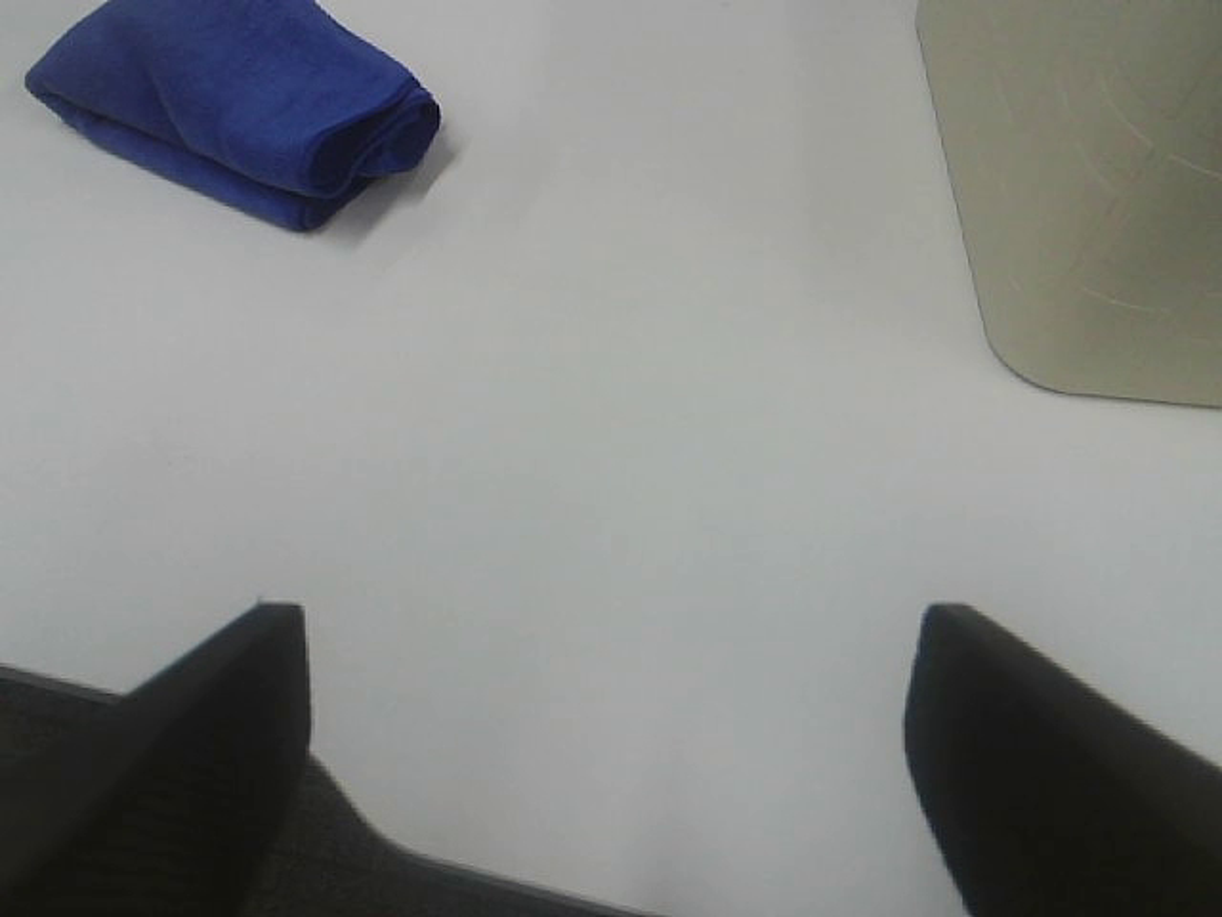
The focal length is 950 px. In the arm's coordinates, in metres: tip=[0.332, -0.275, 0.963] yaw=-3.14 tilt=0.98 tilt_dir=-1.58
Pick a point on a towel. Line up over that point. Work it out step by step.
Towel: at (241, 107)
Spot straight below the gripper: below the picture
Error right in the picture ≈ -0.160 m
Error up in the picture ≈ 0.332 m
Picture right, in the arm's axes = (cos(yaw), sin(yaw)) = (cos(-3.14), sin(-3.14)) = (-1.000, -0.002)
Picture up, in the arm's axes = (-sin(yaw), cos(yaw)) = (0.002, -1.000)
Move = error right × picture right + error up × picture up = -0.160 × (-1.000, -0.002) + 0.332 × (0.002, -1.000) = (0.161, -0.332) m
Target = tip + move = (0.332, -0.275) + (0.161, -0.332) = (0.493, -0.607) m
Distance to move = √(0.161² + (-0.332)²) = 0.369 m
Lined up before moving (within 0.02 m)? 0.369 ≥ 0.02, so no
